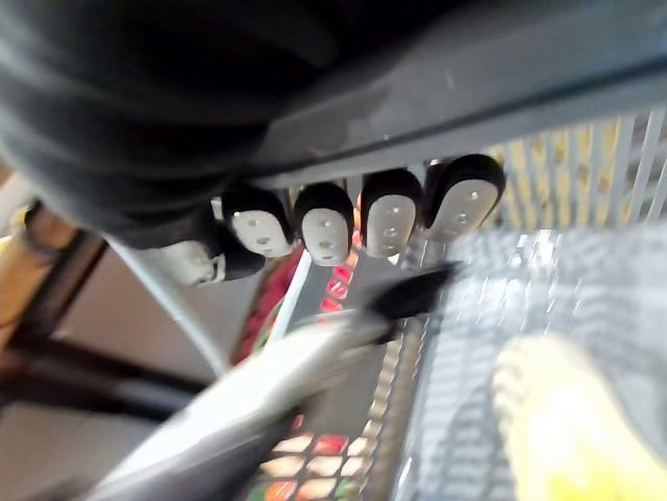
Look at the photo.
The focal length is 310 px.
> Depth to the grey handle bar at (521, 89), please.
52 mm
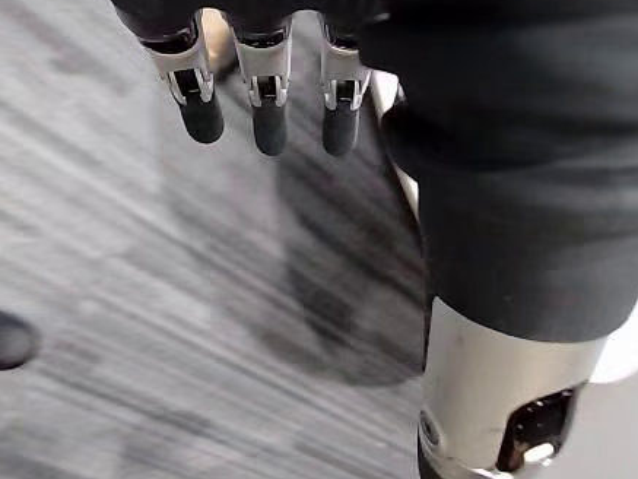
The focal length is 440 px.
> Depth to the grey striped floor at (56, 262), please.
553 mm
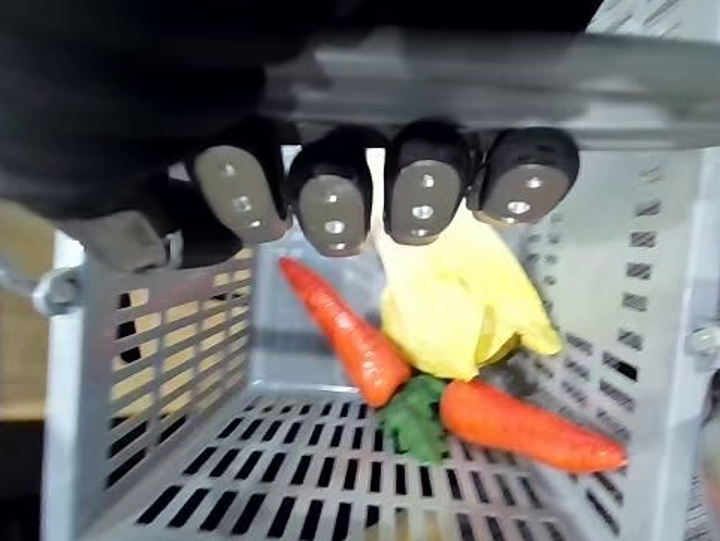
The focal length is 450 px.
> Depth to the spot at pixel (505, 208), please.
93 mm
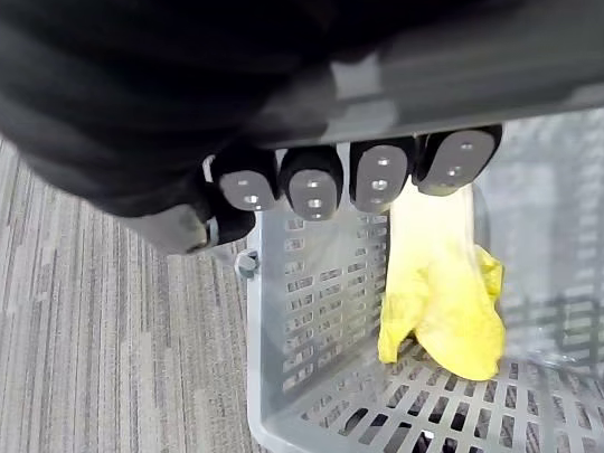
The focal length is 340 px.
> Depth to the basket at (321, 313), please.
276 mm
